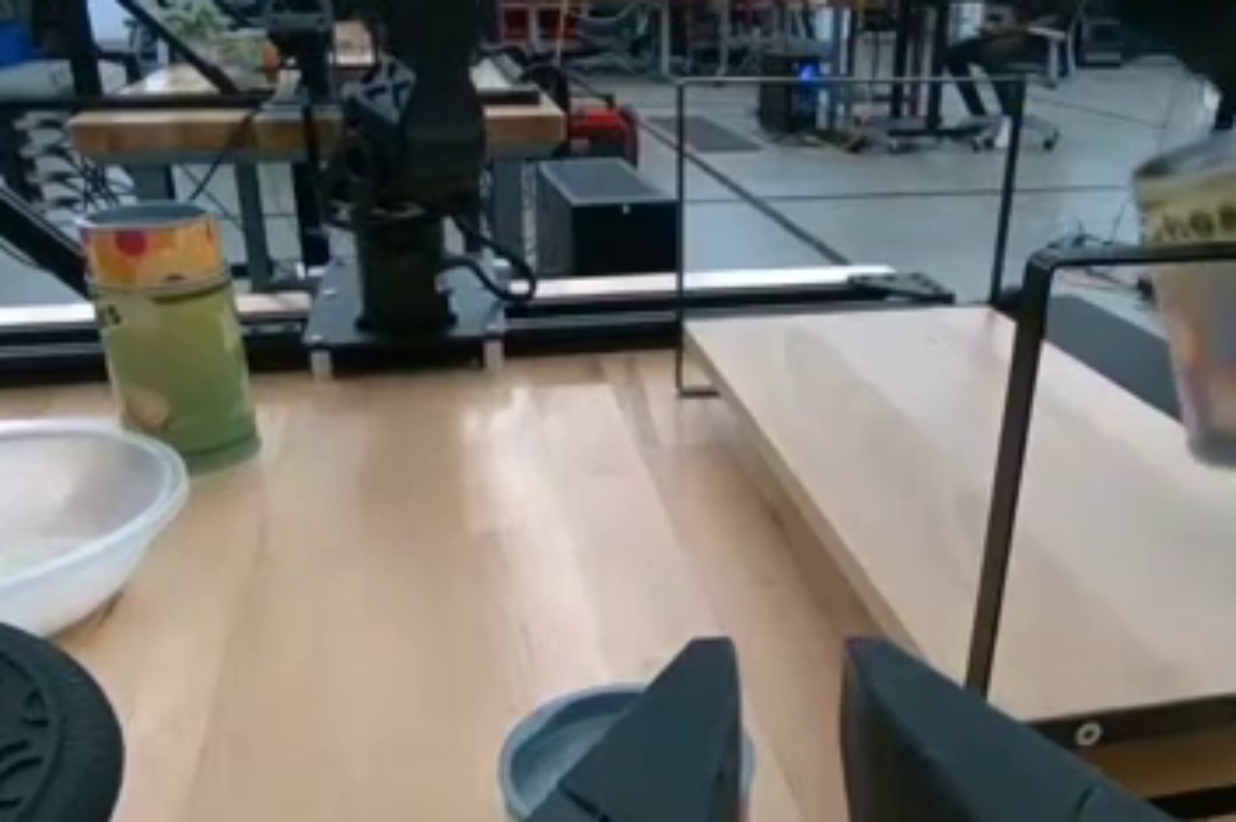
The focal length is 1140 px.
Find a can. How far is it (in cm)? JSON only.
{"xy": [159, 281], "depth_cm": 53.6}
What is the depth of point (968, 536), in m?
0.43
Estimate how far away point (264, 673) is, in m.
0.42
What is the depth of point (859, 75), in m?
4.36
